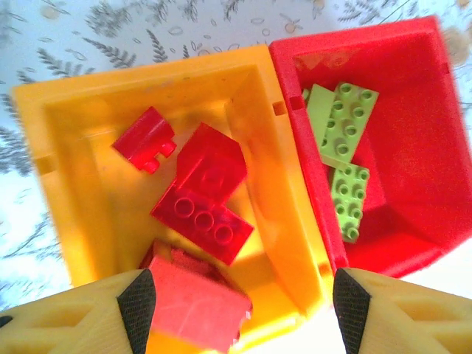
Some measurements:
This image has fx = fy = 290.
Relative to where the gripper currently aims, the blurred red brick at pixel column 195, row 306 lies 2.4cm left and 5.0cm down.
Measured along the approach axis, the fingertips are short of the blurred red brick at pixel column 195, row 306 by 3.2cm.
